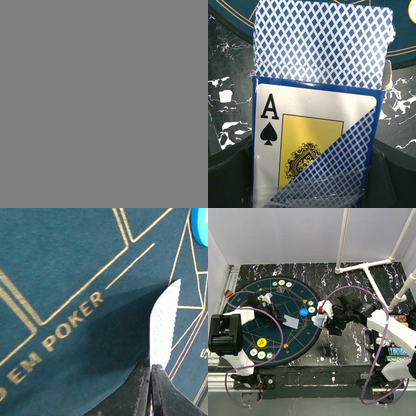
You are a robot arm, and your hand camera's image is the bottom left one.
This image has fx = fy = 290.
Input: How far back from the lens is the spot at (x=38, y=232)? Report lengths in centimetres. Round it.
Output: approx. 12 centimetres
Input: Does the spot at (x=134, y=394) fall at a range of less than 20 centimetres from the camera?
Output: yep
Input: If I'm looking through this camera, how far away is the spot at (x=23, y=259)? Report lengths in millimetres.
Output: approx. 117 millimetres
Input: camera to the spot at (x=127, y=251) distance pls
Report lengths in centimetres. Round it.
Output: approx. 15 centimetres
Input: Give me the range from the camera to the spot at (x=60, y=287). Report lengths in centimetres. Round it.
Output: approx. 13 centimetres
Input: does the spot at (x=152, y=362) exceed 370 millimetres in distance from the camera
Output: nope
